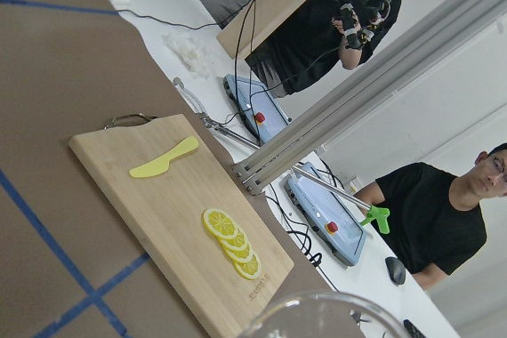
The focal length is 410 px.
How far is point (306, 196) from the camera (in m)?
1.133
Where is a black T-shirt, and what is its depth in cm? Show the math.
Position in the image: (430, 231)
Endpoints: (391, 173), (463, 261)
Size in the image = √((463 − 391)² + (261 − 173)²) = 114 px
True size ≈ 45.8 cm
Depth = focal length × true size ÷ size in the image = 410 × 45.8 ÷ 114 = 164.7 cm
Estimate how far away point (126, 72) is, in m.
0.695
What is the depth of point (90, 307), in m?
0.418
